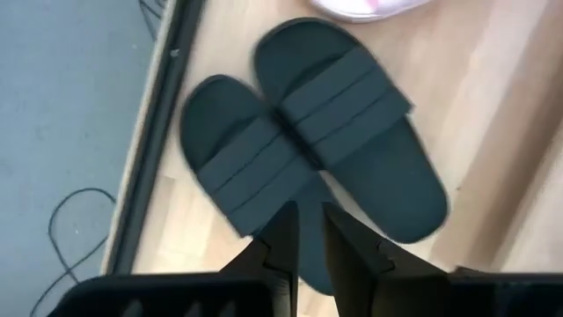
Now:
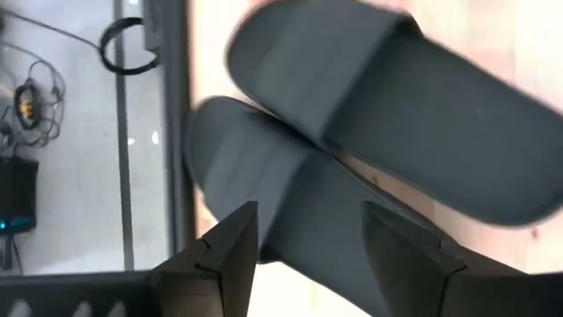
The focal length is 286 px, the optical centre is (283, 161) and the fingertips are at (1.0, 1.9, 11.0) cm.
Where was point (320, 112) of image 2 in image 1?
[339, 151]
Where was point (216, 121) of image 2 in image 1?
[229, 105]
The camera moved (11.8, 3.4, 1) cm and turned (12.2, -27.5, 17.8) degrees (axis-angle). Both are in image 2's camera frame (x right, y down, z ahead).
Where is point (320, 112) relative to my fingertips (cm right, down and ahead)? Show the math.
In image 1: (339, 151)
Lens distortion: small
Without the rotation = (339, 151) rotated by (-12.2, 27.5, -17.8) degrees = (513, 171)
Shift in x = 513 - 320 = 193 px
Pixels from centre = 513 - 283 = 230 px
Depth = (focal length * move right - pixels from centre * move ahead) / shift = (286 * 11.8 - 230 * 1) / 193 = (3374.8 - 230) / 193 = 3144.8 / 193 = 16.3 cm
Right of the camera = (x - centre x) * depth / focal length = (320 - 283) * 16.3 / 286 = 2.1 cm
Down from the camera = (y - centre y) * depth / focal length = (112 - 161) * 16.3 / 286 = -2.8 cm
From the fingertips = (right, down, depth) - fingertips = (2.1, -2.8, 16.3) - (1.0, 1.9, 11.0) = (1.1, -4.7, 5.3) cm
Between the fingers? no
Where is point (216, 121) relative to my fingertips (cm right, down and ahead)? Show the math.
In image 1: (229, 105)
Lens distortion: small
Without the rotation = (229, 105) rotated by (-12.2, 27.5, -17.8) degrees = (362, 164)
Shift in x = 362 - 216 = 146 px
Pixels from centre = 362 - 283 = 79 px
Depth = (focal length * move right - pixels from centre * move ahead) / shift = (286 * 11.8 - 79 * 1) / 146 = (3374.8 - 79) / 146 = 3295.8 / 146 = 22.6 cm
Right of the camera = (x - centre x) * depth / focal length = (216 - 283) * 22.6 / 286 = -5.3 cm
Down from the camera = (y - centre y) * depth / focal length = (121 - 161) * 22.6 / 286 = -3.2 cm
From the fingertips = (right, down, depth) - fingertips = (-5.3, -3.2, 22.6) - (1.0, 1.9, 11.0) = (-6.3, -5.1, 11.6) cm
Between the fingers? no
